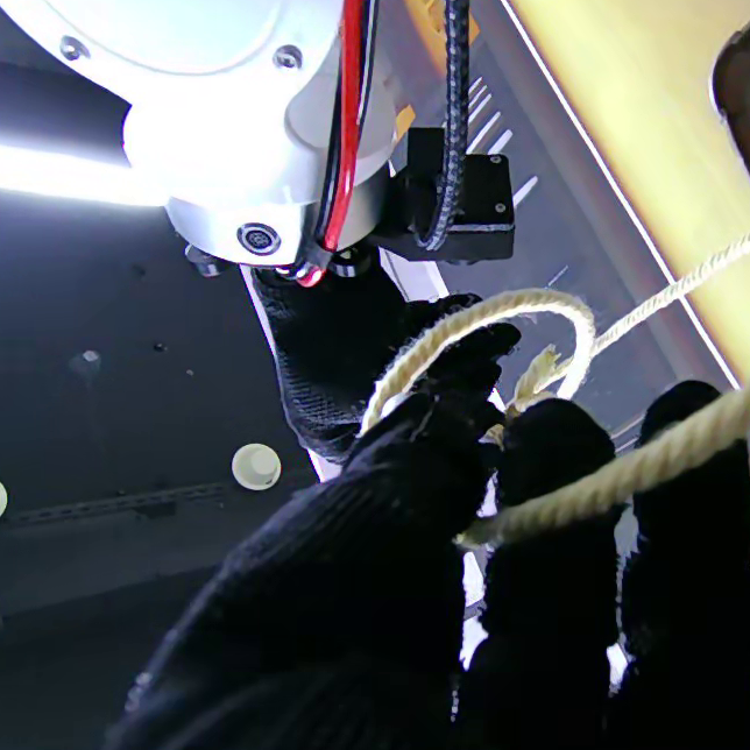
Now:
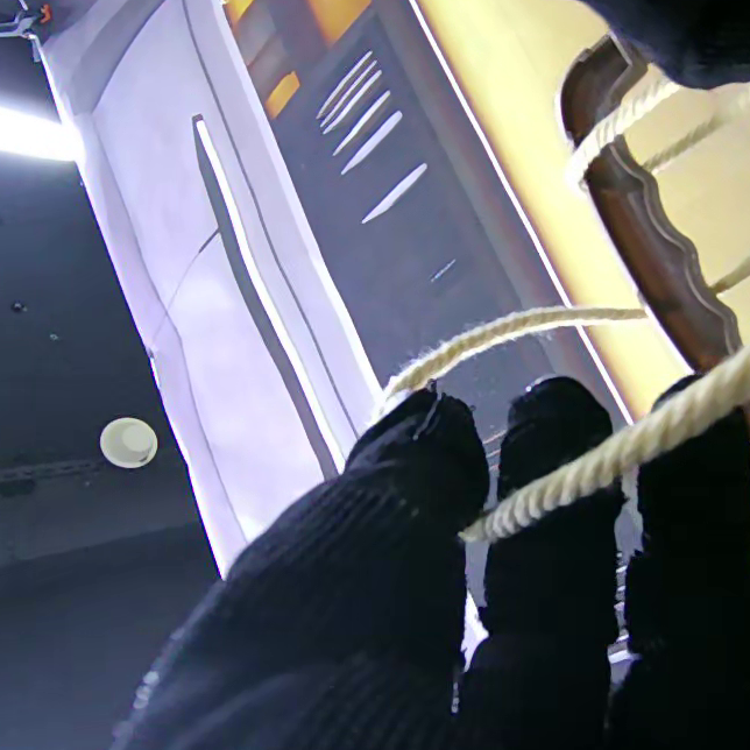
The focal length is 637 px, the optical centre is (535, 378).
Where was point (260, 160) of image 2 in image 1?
hidden
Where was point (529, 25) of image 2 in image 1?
[632, 30]
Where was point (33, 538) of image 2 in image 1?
[174, 556]
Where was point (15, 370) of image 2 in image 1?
[158, 403]
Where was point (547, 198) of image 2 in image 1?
[659, 198]
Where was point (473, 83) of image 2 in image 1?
[580, 95]
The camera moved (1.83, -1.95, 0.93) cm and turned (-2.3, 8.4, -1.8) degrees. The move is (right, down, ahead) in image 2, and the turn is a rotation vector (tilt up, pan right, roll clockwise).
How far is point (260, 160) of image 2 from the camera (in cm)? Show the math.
In image 1: hidden, so can't triangulate
Estimated depth: about 64.1 cm
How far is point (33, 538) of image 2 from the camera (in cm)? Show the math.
In image 1: (174, 556)
Lens distortion: small
With the camera's turn undone = (174, 556) rotated by (2.3, -8.4, 1.8) degrees = (37, 532)
Disparity in y = 532 - 538 = -6 px, too small to triangulate
Estimated depth: about 189.6 cm
